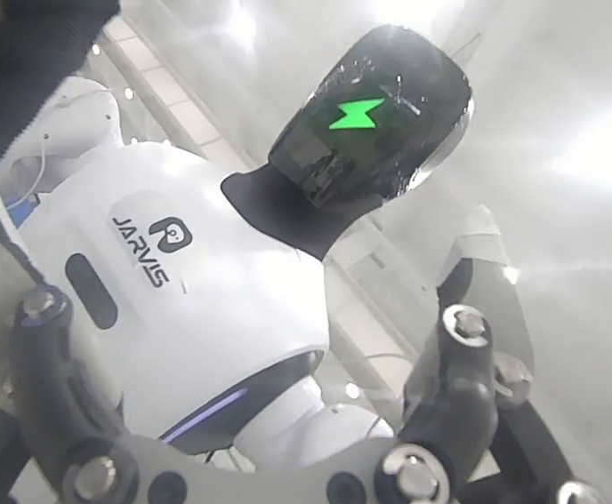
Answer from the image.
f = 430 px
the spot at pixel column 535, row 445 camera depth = 8.3 cm.
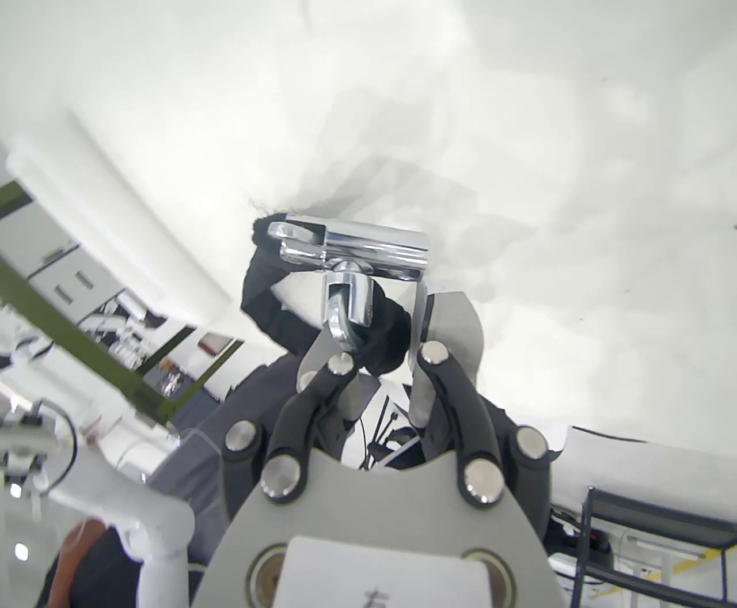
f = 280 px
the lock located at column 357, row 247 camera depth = 8.6 cm.
